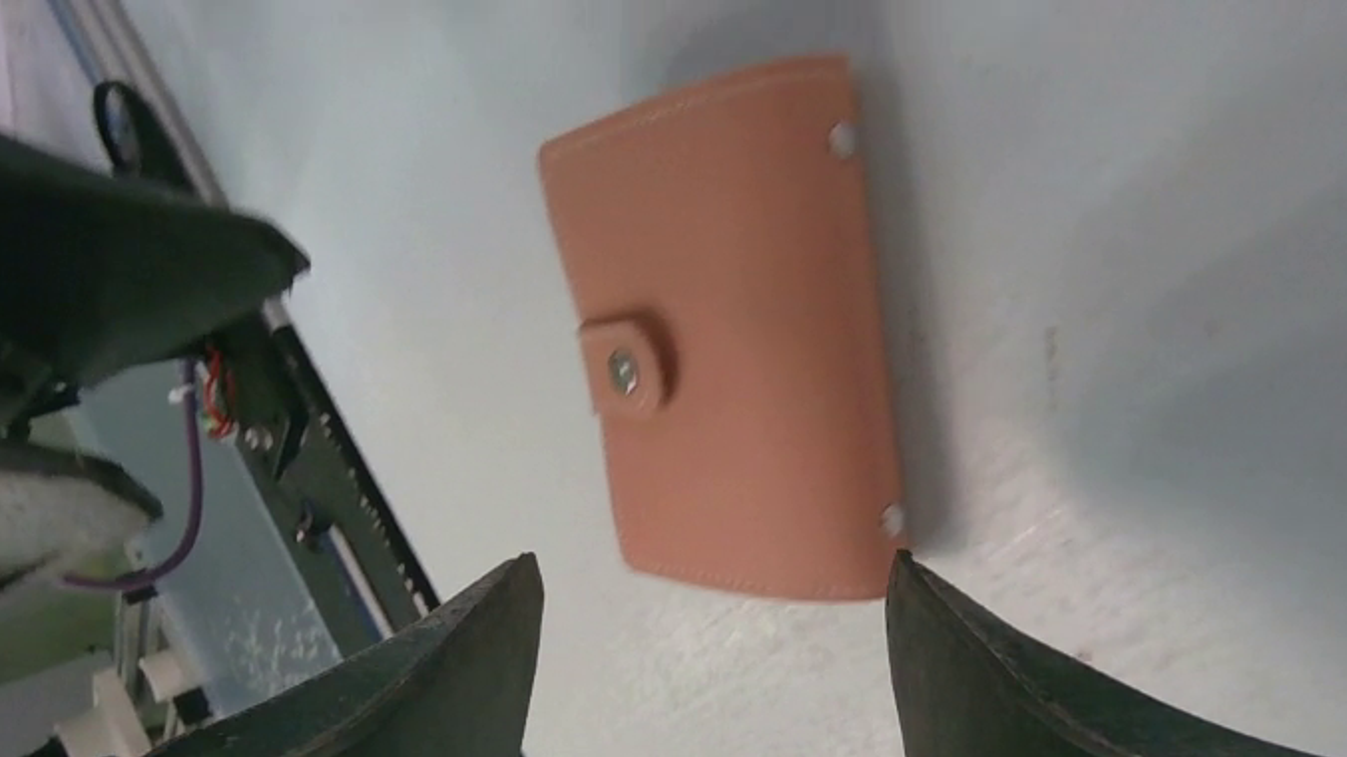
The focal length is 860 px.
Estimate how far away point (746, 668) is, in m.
0.24
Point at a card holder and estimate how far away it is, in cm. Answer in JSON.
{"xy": [704, 188], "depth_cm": 16.5}
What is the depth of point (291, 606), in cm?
49.8
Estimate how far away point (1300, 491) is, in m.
0.13
